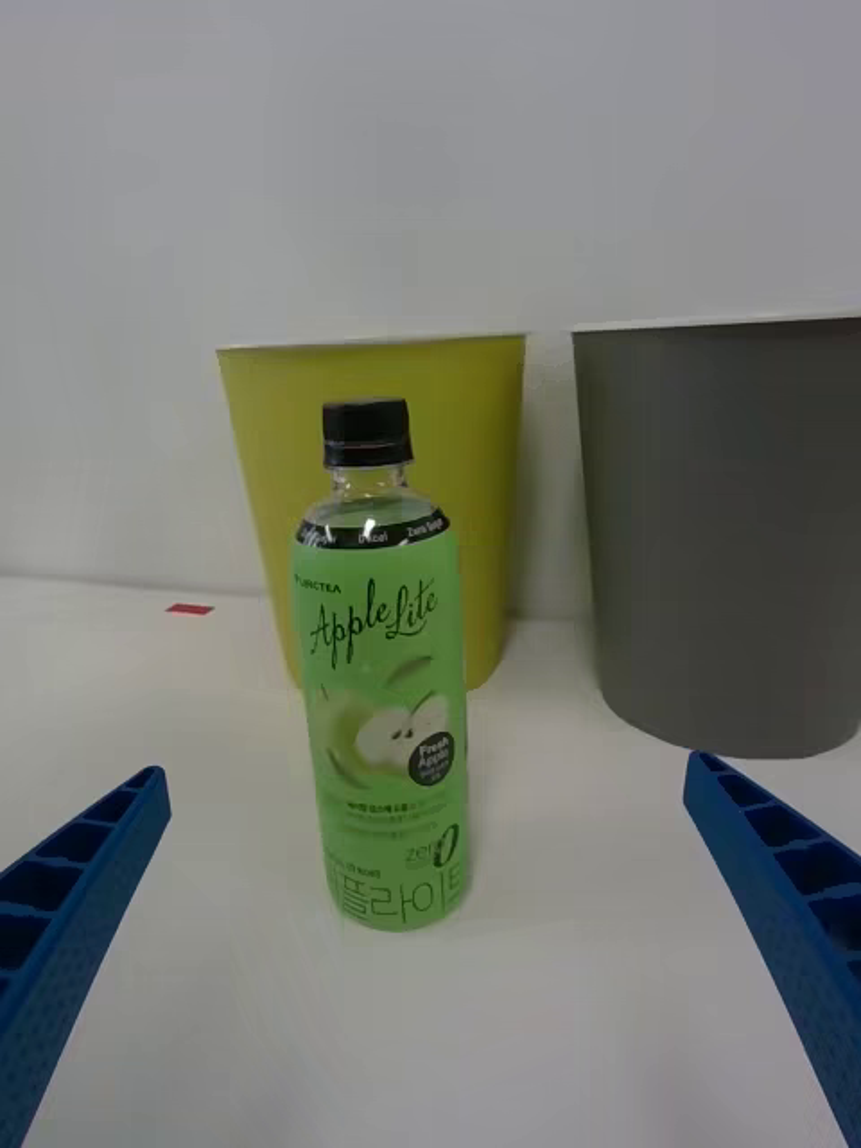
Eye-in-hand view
[request] Which one is closer to the lens, the gray bin seen at (725, 508) or the yellow-green bin seen at (465, 413), in this image?
[reply] the gray bin
[request] Planning a pinch grasp on the green bottle: how wide is it?
[reply] approx. 5.8 centimetres
[request] From where this photo was taken, how far away is the green bottle?
[reply] approx. 23.1 centimetres
